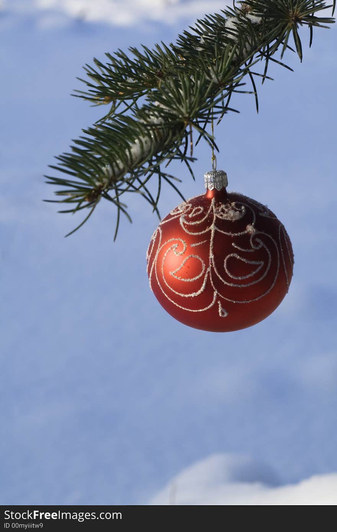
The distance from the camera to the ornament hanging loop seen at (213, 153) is 46 cm.
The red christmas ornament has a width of 7 cm.
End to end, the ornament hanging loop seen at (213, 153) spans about 3 cm.
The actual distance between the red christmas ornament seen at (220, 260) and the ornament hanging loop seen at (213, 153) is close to 6 cm.
